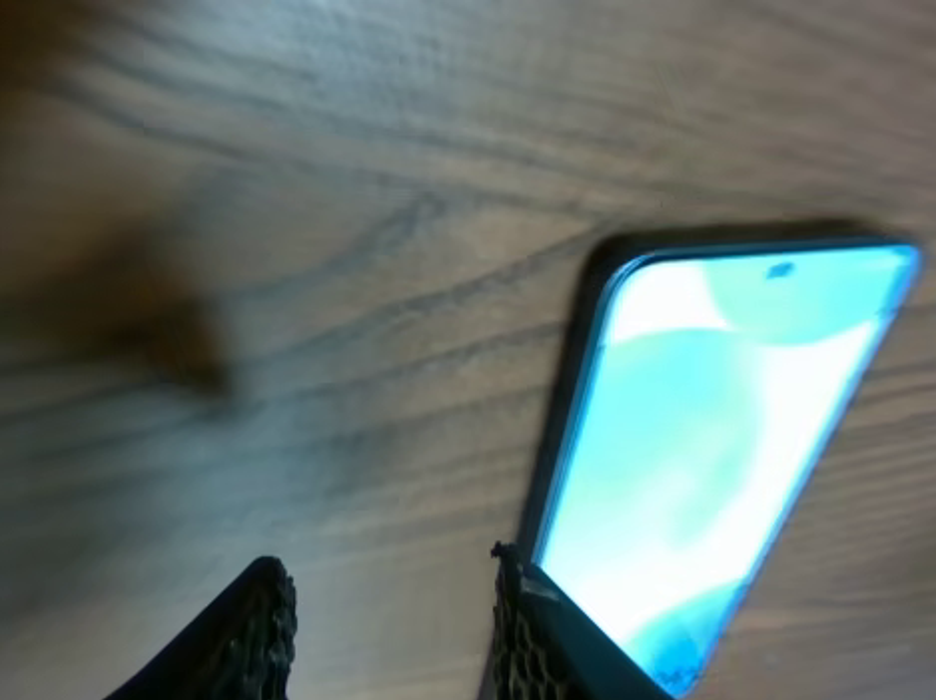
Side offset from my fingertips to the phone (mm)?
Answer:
65 mm right.
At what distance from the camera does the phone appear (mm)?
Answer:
125 mm.
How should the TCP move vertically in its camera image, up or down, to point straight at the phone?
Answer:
Up.
